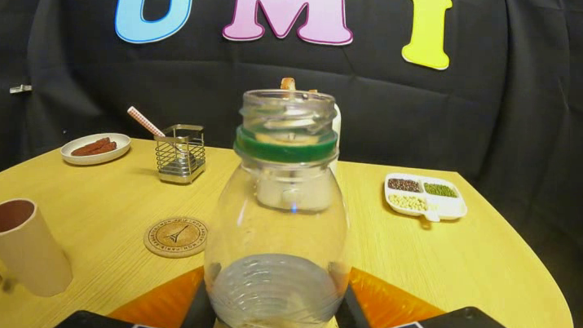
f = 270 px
Measured from the camera, the closer of the wooden tabletop at pixel column 482, row 262 and the striped straw at pixel column 144, row 121 is the wooden tabletop.
The image puts the small plate at pixel column 96, row 148 at a depth of 54.8 centimetres.
The depth of the bottle at pixel column 276, row 237 is 8.8 centimetres.
From where the picture was taken, the spot at pixel column 266, row 314 is about 9.1 centimetres away.
The spot at pixel column 194, row 105 lies at roughly 69.5 centimetres from the camera.
